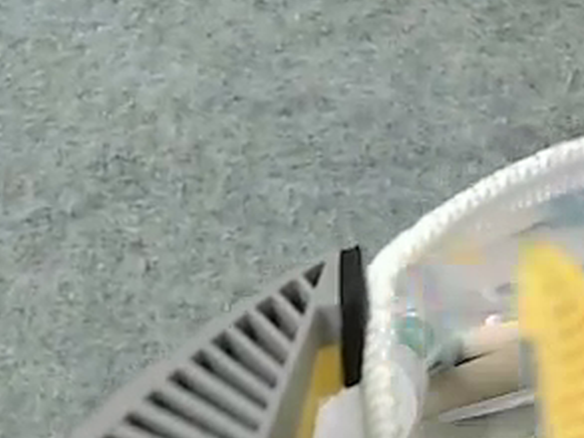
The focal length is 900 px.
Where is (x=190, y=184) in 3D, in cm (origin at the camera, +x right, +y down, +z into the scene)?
(-3.9, -1.4, 36.0)

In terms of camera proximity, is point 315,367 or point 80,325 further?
point 80,325

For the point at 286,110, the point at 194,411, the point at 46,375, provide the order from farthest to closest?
1. the point at 286,110
2. the point at 46,375
3. the point at 194,411

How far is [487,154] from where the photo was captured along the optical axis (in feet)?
1.172

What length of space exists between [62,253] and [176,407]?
25.5 centimetres

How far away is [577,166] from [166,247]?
0.770 ft

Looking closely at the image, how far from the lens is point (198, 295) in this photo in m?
0.336

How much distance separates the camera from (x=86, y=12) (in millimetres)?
406

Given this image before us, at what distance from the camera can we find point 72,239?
352mm

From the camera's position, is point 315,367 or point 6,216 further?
point 6,216

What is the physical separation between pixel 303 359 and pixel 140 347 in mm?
223

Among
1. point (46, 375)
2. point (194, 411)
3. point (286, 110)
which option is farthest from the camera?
point (286, 110)

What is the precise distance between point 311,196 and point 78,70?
11.8 cm

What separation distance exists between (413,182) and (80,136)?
13.5 centimetres

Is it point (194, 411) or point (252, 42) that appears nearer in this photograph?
point (194, 411)

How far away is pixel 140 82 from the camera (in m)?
0.386

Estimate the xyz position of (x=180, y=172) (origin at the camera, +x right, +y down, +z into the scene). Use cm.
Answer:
(-4.4, -1.9, 36.3)

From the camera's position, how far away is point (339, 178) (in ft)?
1.170

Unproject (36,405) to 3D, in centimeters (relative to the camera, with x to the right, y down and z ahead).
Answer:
(-8.4, 6.1, 32.3)

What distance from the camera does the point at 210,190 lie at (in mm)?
358

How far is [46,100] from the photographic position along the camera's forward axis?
384 mm

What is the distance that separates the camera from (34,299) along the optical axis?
0.341 meters
